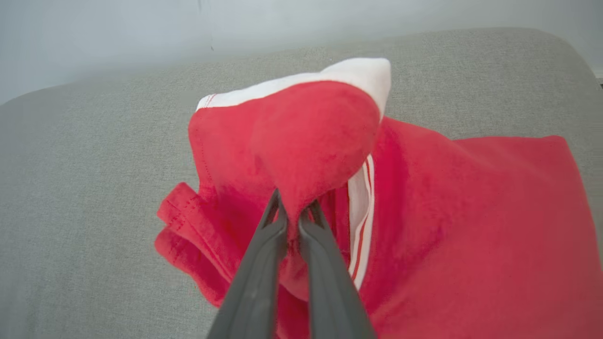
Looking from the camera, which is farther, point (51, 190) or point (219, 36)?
point (219, 36)

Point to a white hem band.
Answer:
[358,72]

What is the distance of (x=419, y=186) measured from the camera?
0.178 metres

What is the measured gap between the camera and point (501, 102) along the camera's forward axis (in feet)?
0.734

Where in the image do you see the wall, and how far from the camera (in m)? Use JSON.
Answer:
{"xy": [94, 33], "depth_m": 0.460}

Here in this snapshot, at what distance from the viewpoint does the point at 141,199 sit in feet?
0.846

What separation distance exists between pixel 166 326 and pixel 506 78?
41.8 cm

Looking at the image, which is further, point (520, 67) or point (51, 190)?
point (51, 190)

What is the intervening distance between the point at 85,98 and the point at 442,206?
0.519 metres

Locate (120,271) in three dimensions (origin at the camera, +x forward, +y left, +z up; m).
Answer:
(0.237, 0.189, -0.107)

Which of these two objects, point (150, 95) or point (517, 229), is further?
point (150, 95)

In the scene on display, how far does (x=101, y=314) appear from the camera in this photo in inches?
9.06

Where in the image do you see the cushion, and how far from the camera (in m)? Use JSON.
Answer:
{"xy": [70, 189], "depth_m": 0.292}

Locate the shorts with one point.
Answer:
(311, 136)

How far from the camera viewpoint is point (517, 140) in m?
0.206

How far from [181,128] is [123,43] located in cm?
37.9

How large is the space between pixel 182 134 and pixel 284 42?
29.9cm

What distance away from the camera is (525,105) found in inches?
8.61

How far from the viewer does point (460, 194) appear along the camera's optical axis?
0.185 metres

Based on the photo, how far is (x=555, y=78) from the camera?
0.226 meters

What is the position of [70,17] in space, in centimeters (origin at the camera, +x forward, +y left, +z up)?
(42.5, 45.3, 30.1)
